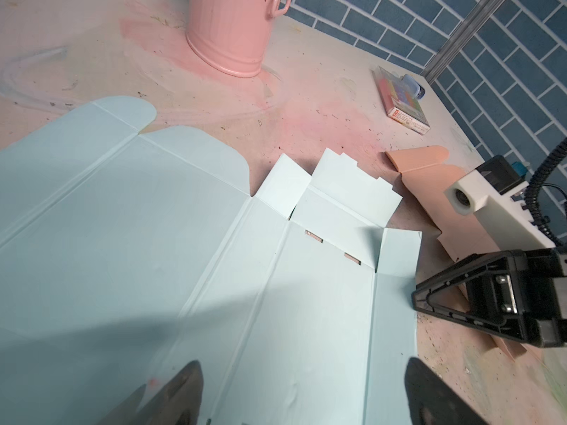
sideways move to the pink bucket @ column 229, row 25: left: 73 millimeters
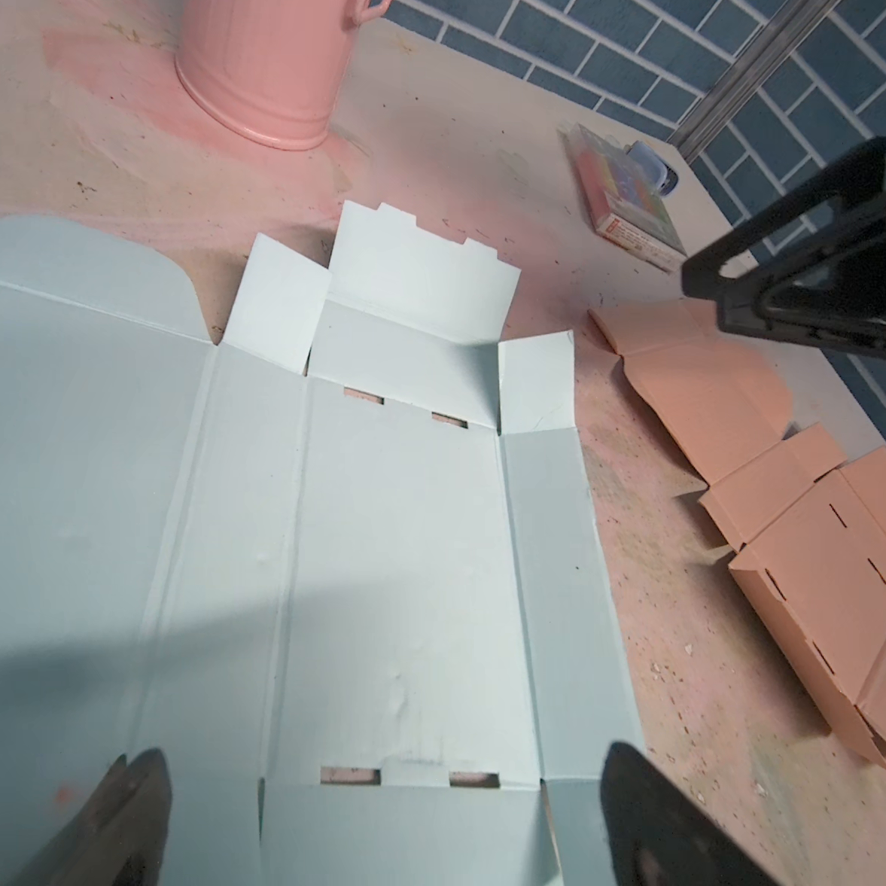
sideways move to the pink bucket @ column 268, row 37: left: 53 millimeters
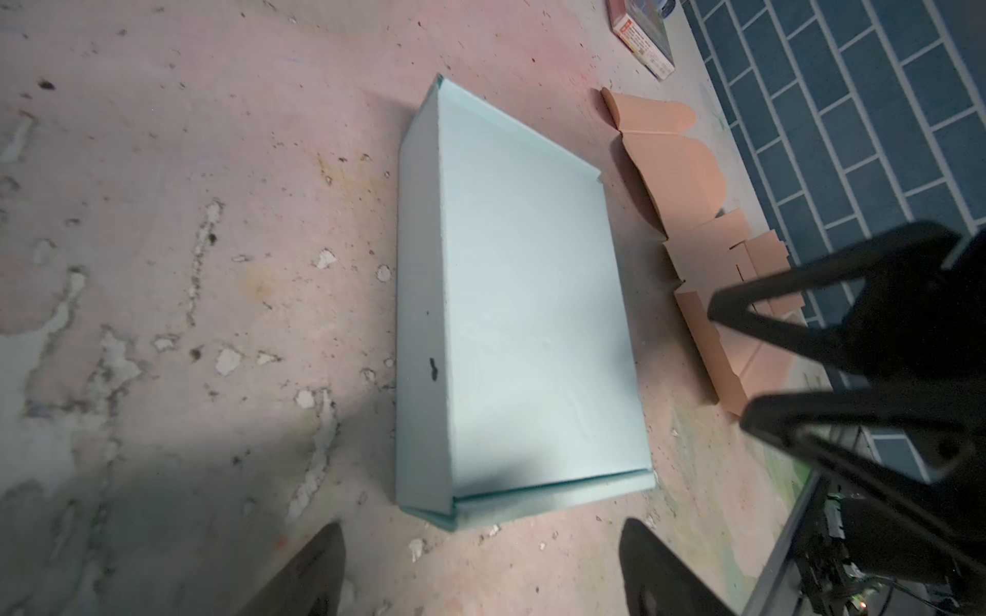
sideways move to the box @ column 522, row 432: right: 15 millimeters
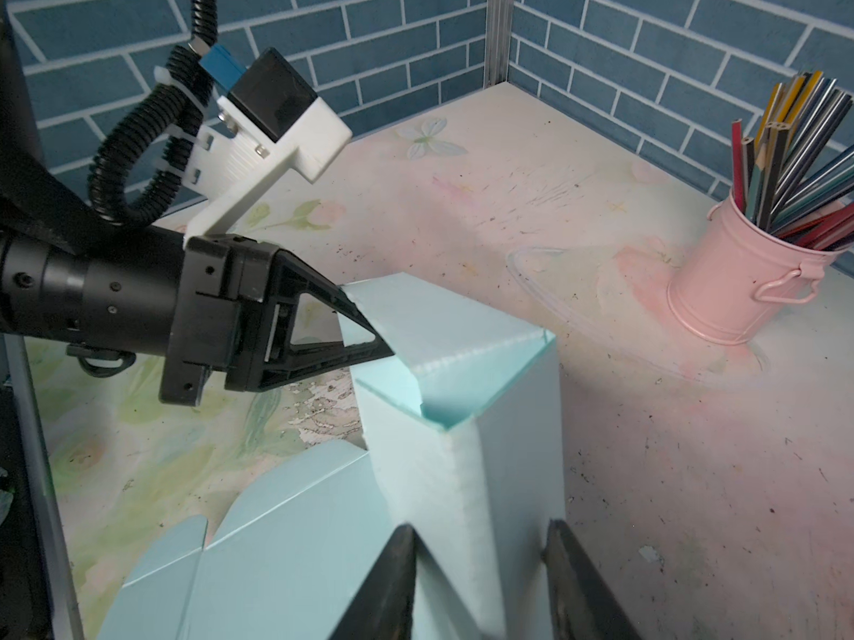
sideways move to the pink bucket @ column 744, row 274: right: 226 millimeters
